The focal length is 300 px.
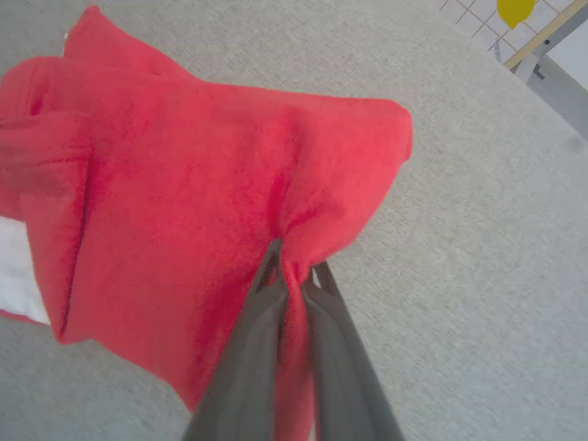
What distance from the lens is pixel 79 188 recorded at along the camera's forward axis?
152 mm

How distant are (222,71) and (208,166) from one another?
3.66 inches

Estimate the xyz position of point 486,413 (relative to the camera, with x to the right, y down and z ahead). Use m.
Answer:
(0.121, 0.121, 0.190)

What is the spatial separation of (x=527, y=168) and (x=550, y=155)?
40mm

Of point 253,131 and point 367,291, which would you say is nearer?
point 253,131

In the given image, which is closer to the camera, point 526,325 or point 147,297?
point 147,297

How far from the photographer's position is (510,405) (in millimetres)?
195

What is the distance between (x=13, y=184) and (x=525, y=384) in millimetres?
328

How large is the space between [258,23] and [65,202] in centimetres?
18.4

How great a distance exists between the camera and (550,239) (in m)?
0.24

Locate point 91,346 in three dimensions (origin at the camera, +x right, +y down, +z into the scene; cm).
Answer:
(-11.2, 7.0, 16.1)

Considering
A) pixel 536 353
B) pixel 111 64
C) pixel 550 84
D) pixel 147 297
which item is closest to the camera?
pixel 147 297

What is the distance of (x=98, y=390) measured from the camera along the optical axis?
159 mm

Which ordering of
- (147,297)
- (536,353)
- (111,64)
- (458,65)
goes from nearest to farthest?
(147,297), (111,64), (536,353), (458,65)

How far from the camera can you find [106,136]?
0.16 meters

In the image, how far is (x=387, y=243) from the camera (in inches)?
7.98

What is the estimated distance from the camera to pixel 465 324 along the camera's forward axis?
7.91 inches

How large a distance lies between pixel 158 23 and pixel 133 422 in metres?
0.26

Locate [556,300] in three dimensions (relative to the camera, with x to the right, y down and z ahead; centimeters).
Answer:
(19.4, 5.9, 22.5)

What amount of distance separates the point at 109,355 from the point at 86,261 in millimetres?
55

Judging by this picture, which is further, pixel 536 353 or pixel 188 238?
pixel 536 353

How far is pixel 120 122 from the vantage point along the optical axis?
0.16 metres

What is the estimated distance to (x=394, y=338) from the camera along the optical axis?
0.619ft
